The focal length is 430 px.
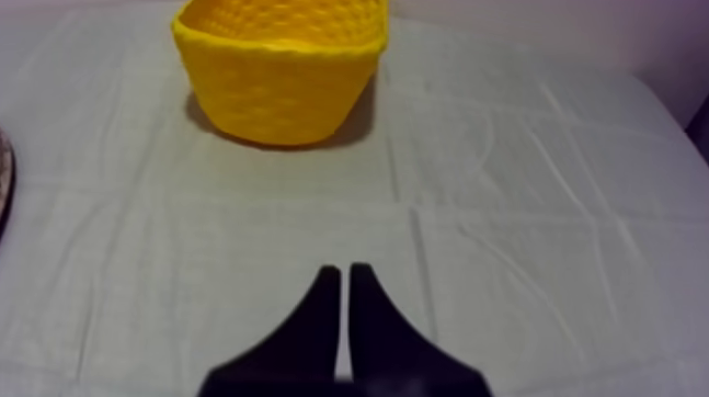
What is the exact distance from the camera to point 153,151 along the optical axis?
1.130 feet

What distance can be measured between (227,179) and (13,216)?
195mm

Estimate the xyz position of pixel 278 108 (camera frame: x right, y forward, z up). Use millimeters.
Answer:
(-59, 326, 71)

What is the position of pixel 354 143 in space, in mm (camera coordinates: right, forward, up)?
(0, 391, 51)

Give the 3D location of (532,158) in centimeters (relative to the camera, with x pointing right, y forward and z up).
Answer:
(18.9, 42.5, 4.3)

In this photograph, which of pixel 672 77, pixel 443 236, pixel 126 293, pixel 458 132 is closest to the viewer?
pixel 126 293

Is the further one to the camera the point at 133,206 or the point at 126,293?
the point at 133,206

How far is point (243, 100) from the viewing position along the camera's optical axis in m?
0.32

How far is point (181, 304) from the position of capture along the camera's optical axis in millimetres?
260

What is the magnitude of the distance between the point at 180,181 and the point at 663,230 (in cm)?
49.9

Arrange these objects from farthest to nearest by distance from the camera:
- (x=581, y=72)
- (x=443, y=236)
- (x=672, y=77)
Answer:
(x=672, y=77)
(x=581, y=72)
(x=443, y=236)

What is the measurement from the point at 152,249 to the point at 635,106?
27.55 inches

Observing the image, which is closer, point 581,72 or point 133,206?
point 133,206

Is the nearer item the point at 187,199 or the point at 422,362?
the point at 422,362

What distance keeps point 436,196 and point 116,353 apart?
0.28 m

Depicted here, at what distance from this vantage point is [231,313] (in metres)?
0.26

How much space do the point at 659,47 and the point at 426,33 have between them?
48.8 centimetres

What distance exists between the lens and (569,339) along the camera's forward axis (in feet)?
0.94

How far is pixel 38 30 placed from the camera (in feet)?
1.51

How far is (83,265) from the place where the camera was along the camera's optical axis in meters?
0.26

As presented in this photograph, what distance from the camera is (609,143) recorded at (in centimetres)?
48.1

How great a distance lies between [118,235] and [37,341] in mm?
103

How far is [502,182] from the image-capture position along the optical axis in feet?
1.28
